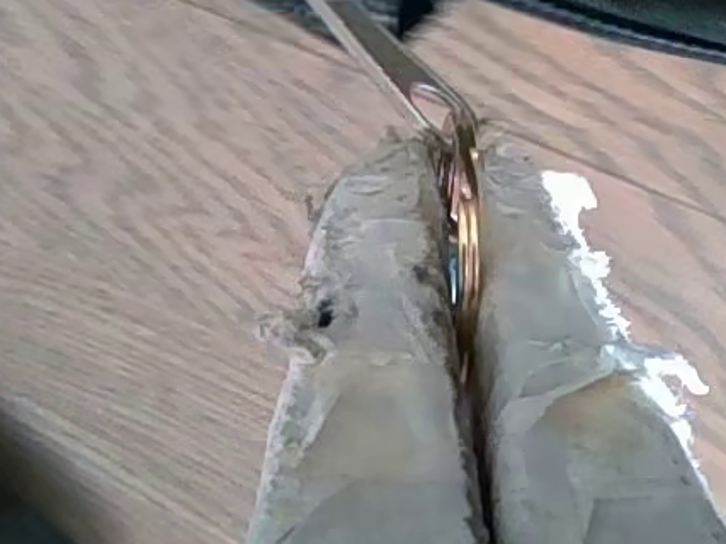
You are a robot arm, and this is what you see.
(1) What distance separates the spot at (215, 43) from the camera (mm)?
Solution: It's about 339 mm away.
(2) What's farther from the viewpoint: the spot at (16, 373) or the spot at (198, 46)?
Solution: The more distant is the spot at (16, 373).
(3) What distance is the spot at (225, 315) from the camera at (mm)?
Solution: Maybe 410 mm.
(4) What distance separates the spot at (31, 70) from the camera (mm)?
Solution: 377 mm or so.
(5) What's the distance to the spot at (150, 515) from the camera position (mm)?
Solution: Around 510 mm.
(6) please estimate depth for the spot at (126, 315)
Give it in mm.
Solution: Its depth is about 433 mm.
(7) Could you work out the distance between the spot at (225, 315) and the spot at (198, 46) (mm)?
Solution: Just about 110 mm.
(8) What is the distance between the spot at (31, 70) and the spot at (16, 373), measured point to point (mm)?
Solution: Around 165 mm, point to point.
